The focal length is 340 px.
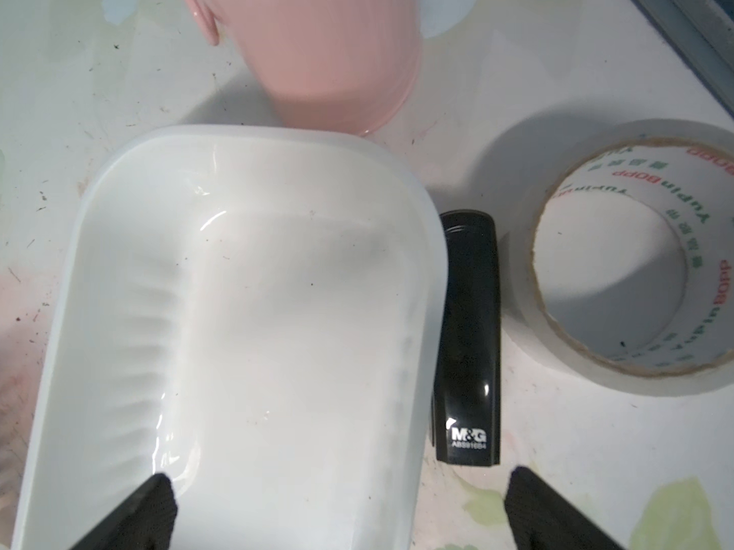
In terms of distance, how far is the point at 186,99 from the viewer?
21.8 centimetres

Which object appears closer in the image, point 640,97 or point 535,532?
point 535,532

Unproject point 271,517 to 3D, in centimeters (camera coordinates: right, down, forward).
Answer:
(-5.1, 12.1, 17.4)

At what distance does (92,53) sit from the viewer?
0.236 m

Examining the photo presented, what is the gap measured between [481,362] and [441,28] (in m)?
0.171

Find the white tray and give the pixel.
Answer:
(430, 268)

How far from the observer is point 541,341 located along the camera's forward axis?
13.4 cm

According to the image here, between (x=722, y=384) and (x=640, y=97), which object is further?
(x=640, y=97)

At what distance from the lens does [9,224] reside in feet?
0.753

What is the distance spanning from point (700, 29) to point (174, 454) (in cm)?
33.9

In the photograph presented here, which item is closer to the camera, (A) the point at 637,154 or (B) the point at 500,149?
(A) the point at 637,154

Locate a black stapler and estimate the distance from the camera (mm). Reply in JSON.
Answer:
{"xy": [467, 343], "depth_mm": 139}

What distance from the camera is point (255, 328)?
18.7 cm

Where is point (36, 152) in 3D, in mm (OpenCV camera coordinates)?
(-248, -85, 234)

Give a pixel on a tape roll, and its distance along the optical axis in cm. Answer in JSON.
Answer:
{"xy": [662, 259], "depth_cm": 16.6}

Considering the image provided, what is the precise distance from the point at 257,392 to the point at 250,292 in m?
0.052

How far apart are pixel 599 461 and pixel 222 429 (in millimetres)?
186

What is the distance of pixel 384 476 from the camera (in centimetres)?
16.8

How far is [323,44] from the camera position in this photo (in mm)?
127

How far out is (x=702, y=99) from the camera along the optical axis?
0.576 feet
